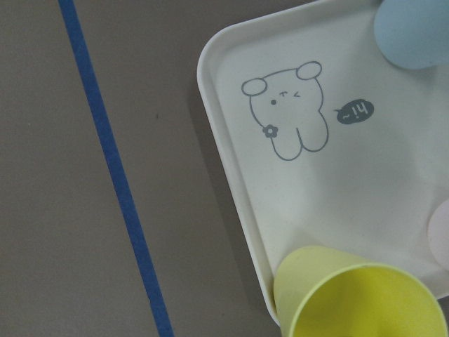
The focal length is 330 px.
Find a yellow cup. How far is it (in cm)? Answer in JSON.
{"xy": [332, 293], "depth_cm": 23.1}
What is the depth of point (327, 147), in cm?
23.4
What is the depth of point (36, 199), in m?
0.223
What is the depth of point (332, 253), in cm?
19.6
